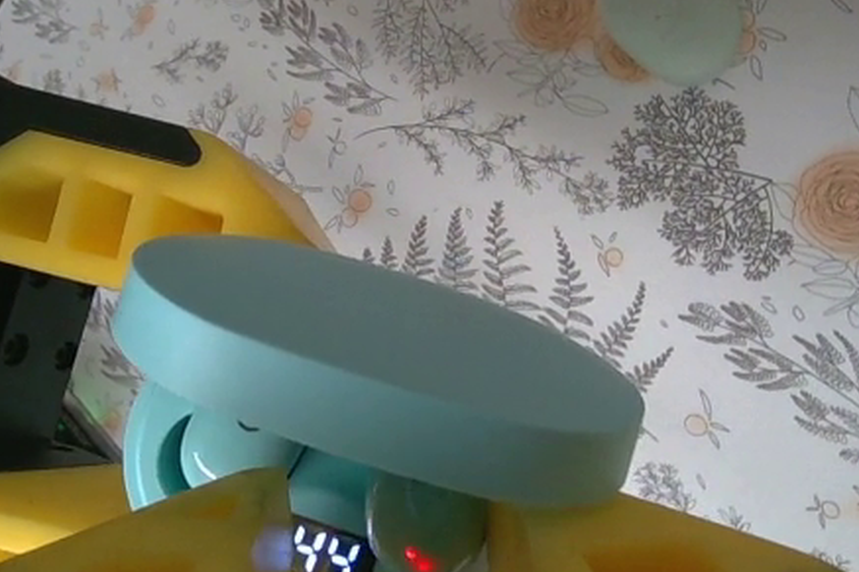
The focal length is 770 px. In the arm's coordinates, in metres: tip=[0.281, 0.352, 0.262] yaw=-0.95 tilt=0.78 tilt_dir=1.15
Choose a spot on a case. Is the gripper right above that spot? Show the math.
Case: pixel (335, 405)
Going straight down, the gripper lands at: (388, 500)
Gap right in the picture ≈ 0.009 m (measured parallel to the ground, though from here the point appears left of the landing spot)
Gap up in the picture ≈ 0.012 m
Picture right, in the arm's axes = (cos(yaw), sin(yaw)) = (cos(-0.95), sin(-0.95)) = (0.582, -0.813)
Picture up, in the arm's axes = (-sin(yaw), cos(yaw)) = (0.813, 0.582)
Move = gap right * picture right + gap up * picture up = 0.009 * (0.582, -0.813) + 0.012 * (0.813, 0.582) = (0.015, 0.000) m
New position = tip + move = (0.281, 0.352) + (0.015, 0.000) = (0.296, 0.352) m
Length of the move = sqrt(0.015^2 + 0.000^2) = 0.015 m
Lined up (within 0.02 m)? 0.015 < 0.02, so yes
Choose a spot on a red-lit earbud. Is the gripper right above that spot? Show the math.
Red-lit earbud: pixel (427, 553)
Going straight down, the gripper lands at: (388, 500)
Gap right in the picture ≈ 0.005 m
Gap up in the picture ≈ -0.005 m
Picture right, in the arm's axes = (cos(yaw), sin(yaw)) = (cos(-0.95), sin(-0.95)) = (0.582, -0.813)
Picture up, in the arm's axes = (-sin(yaw), cos(yaw)) = (0.813, 0.582)
Move = gap right * picture right + gap up * picture up = 0.005 * (0.582, -0.813) + (-0.005) * (0.813, 0.582) = (-0.001, -0.007) m
New position = tip + move = (0.281, 0.352) + (-0.001, -0.007) = (0.280, 0.345) m
Length of the move = sqrt((-0.001)^2 + (-0.007)^2) = 0.007 m
Lined up (within 0.02 m)? 0.007 < 0.02, so yes
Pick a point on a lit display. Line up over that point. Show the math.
Lit display: pixel (331, 559)
Going straight down, the gripper lands at: (388, 500)
Gap right in the picture ≈ -0.009 m
Gap up in the picture ≈ -0.008 m
Picture right, in the arm's axes = (cos(yaw), sin(yaw)) = (cos(-0.95), sin(-0.95)) = (0.582, -0.813)
Picture up, in the arm's axes = (-sin(yaw), cos(yaw)) = (0.813, 0.582)
Move = gap right * picture right + gap up * picture up = -0.009 * (0.582, -0.813) + (-0.008) * (0.813, 0.582) = (-0.012, 0.003) m
New position = tip + move = (0.281, 0.352) + (-0.012, 0.003) = (0.269, 0.355) m
Length of the move = sqrt((-0.012)^2 + 0.003^2) = 0.012 m
Lined up to begin with (within 0.02 m)? 0.012 < 0.02, so yes
